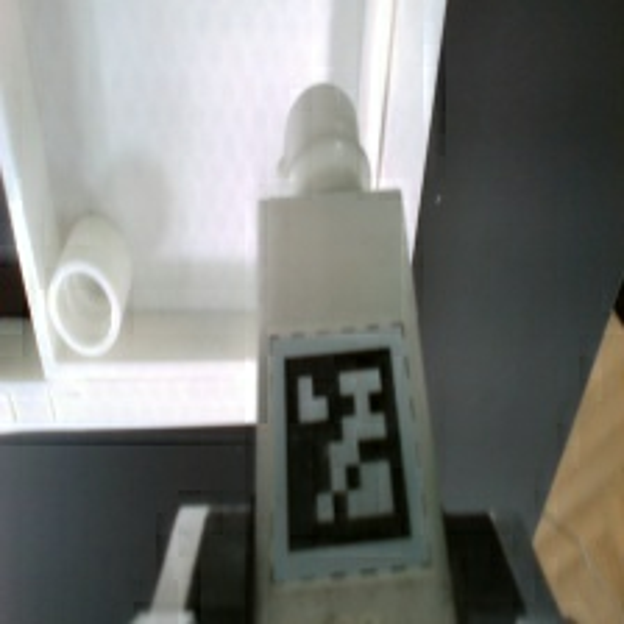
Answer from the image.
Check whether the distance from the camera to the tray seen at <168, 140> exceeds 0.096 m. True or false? true
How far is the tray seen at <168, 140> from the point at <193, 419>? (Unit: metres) approx. 0.083 m
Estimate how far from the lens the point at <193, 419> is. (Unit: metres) approx. 0.238 m
